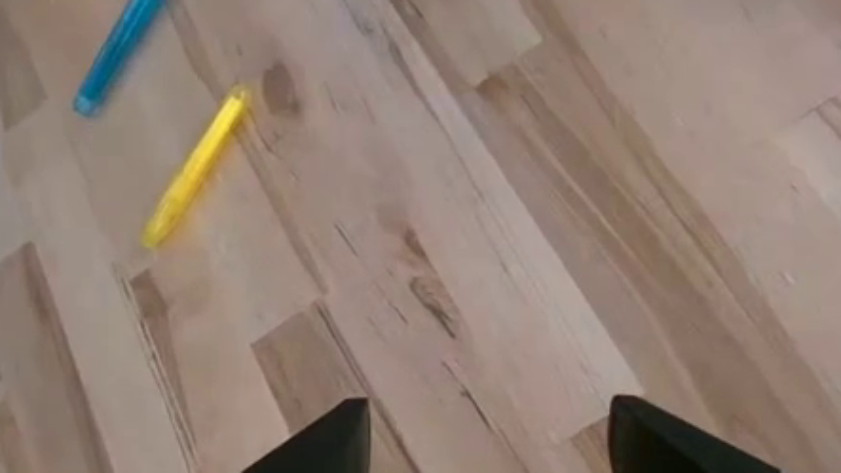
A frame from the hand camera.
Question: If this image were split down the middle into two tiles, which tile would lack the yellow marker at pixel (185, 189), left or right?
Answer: Right

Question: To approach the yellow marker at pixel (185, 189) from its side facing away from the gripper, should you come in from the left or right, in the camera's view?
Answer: Left

